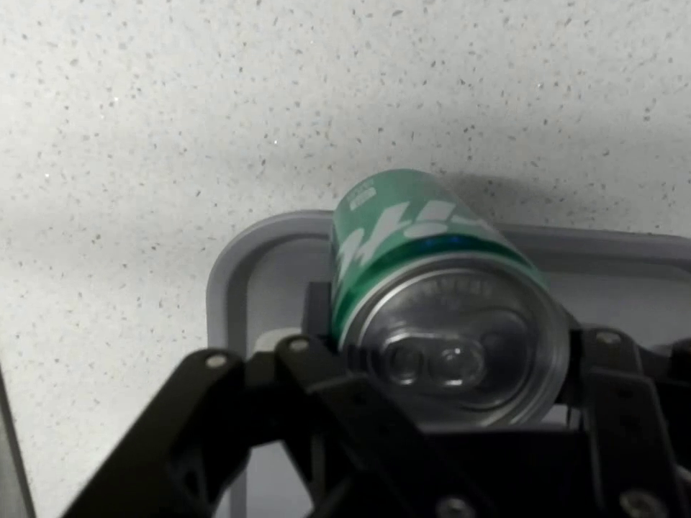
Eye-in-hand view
what is distance of pixel (x=642, y=290) to the camera
Measure in millimeters. Return JSON.

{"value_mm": 302}

does pixel (x=609, y=352) sit further than 270 mm away from the lens
Return JSON.

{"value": false}

I want to know how far pixel (x=237, y=103) is from the camera. Measure in millimeters. Return JSON.

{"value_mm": 258}

Does pixel (x=638, y=437) appear deeper in the image than pixel (x=424, y=26)? Return JSON.

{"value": false}

Based on this photo, what's the distance between pixel (x=650, y=111) and pixel (x=638, y=437) (millimeters)? Return JSON.

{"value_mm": 227}

Pixel (x=486, y=30) — depth (millimeters)? Return JSON.

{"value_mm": 244}

depth of pixel (x=650, y=111)
Measure in millimeters. Return JSON.

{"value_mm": 260}

